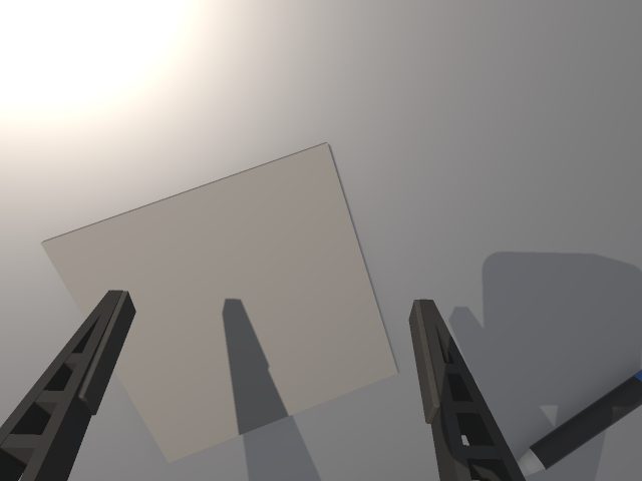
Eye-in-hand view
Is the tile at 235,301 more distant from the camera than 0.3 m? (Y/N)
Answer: N
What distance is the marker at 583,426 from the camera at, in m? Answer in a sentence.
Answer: Looking through the camera, the marker at 583,426 is about 0.224 m away.
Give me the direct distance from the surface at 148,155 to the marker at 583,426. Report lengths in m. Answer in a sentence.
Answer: The Euclidean distance from the surface at 148,155 to the marker at 583,426 measures 0.237 m.
